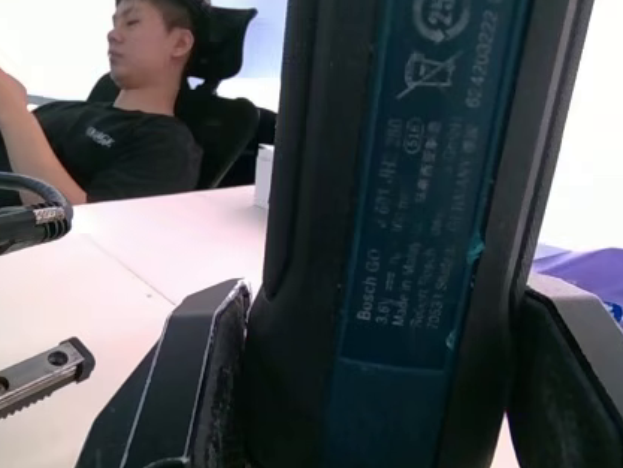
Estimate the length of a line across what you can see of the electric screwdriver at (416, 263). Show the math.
Real span ≈ 3.2 cm
Edge pixels: (266, 246), (526, 277)
Apparent span = √((526 − 266)² + (277 − 246)²) = 262 px
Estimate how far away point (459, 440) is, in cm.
7.6
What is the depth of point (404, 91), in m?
0.06
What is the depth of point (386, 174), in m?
0.06
